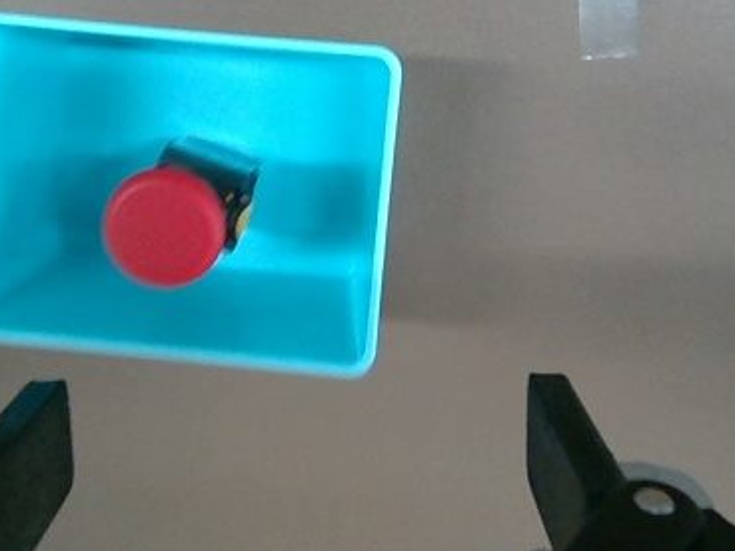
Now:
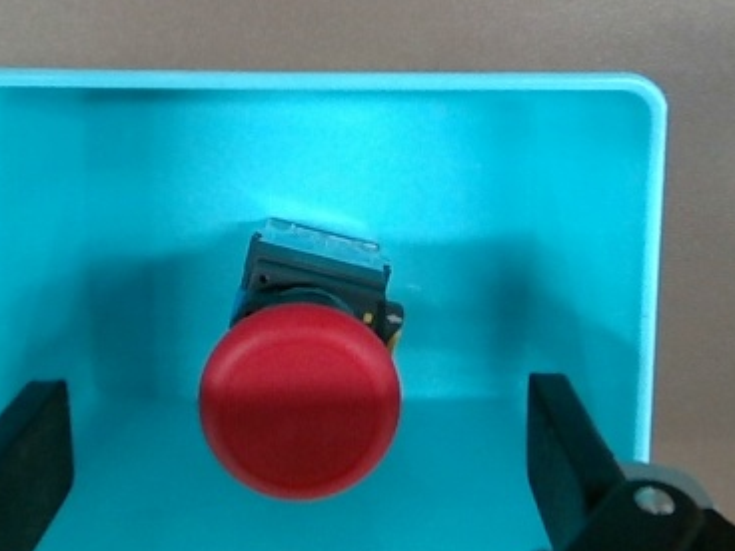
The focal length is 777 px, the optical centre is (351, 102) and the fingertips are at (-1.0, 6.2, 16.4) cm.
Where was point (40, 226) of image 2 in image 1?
[30, 123]
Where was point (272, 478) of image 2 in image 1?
[140, 271]
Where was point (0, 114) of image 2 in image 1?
[9, 44]
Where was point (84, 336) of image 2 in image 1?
[56, 206]
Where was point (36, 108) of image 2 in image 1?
[35, 44]
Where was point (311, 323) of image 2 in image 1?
[171, 180]
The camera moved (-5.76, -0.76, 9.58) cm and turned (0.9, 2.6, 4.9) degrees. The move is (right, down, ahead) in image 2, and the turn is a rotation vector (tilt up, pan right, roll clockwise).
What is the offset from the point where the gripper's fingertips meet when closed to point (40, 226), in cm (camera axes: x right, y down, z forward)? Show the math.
Same point in image 1: (30, 123)
Lens distortion: small
Without the rotation = (30, 123) rotated by (-0.9, -2.6, -4.9) degrees = (-9, 165)
Parallax in y = 165 - 226 = -61 px
Pixels from centre = 165 - 102 = 63 px
Depth = (focal length * move down - pixels from centre * move ahead) / parallax = (777 * (-0.76) - 63 * 9.58) / (-61) = (-590.52 - 603.54) / (-61) = -1194.06 / (-61) = 19.6 cm
Right of the camera = (x - centre x) * depth / focal length = (40 - 351) * 19.6 / 777 = -7.8 cm
Down from the camera = (y - centre y) * depth / focal length = (226 - 102) * 19.6 / 777 = 3.1 cm
From the fingertips = (right, down, depth) - fingertips = (-7.8, 3.1, 19.6) - (-1.0, 6.2, 16.4) = (-6.8, -3.1, 3.2) cm
Between the fingers? no
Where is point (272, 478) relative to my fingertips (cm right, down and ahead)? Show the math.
Same point in image 1: (140, 271)
Lens distortion: small
Without the rotation = (140, 271) rotated by (-0.9, -2.6, -4.9) degrees = (117, 305)
Parallax in y = 305 - 478 = -173 px
Pixels from centre = 305 - 102 = 203 px
Depth = (focal length * move down - pixels from centre * move ahead) / parallax = (777 * (-0.76) - 203 * 9.58) / (-173) = (-590.52 - 1944.74) / (-173) = -2535.26 / (-173) = 14.7 cm
Right of the camera = (x - centre x) * depth / focal length = (272 - 351) * 14.7 / 777 = -1.5 cm
Down from the camera = (y - centre y) * depth / focal length = (478 - 102) * 14.7 / 777 = 7.1 cm
From the fingertips = (right, down, depth) - fingertips = (-1.5, 7.1, 14.7) - (-1.0, 6.2, 16.4) = (-0.5, 0.9, -1.7) cm
Between the fingers? yes
